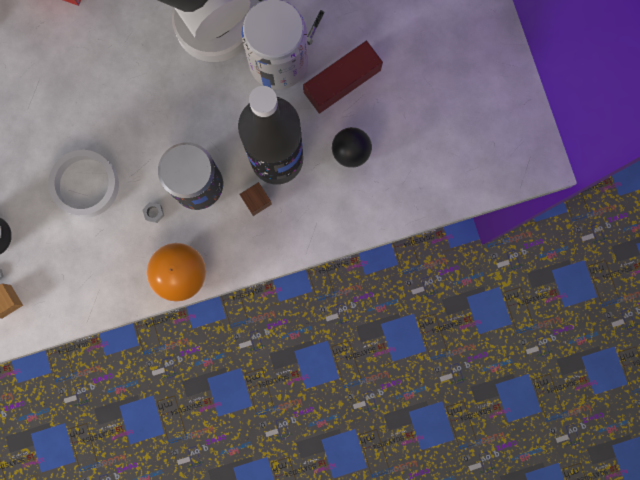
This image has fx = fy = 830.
<question>Along the viewing direction, how far away is the nut at 147,210?
[A] 197.4 centimetres [B] 117.4 centimetres</question>
<answer>B</answer>
<question>Find the depth of the block at 342,77.
[A] 116.3 centimetres [B] 79.6 centimetres</question>
<answer>A</answer>
<question>How far off is the ball at 351,147 from the nut at 147,210?
[A] 7.5 centimetres [B] 60.5 centimetres [C] 15.0 centimetres [D] 30.1 centimetres</question>
<answer>D</answer>
<question>What's the camera depth reading for pixel 325,78?
[A] 39.9 centimetres [B] 68.1 centimetres [C] 116.3 centimetres [D] 198.6 centimetres</question>
<answer>C</answer>
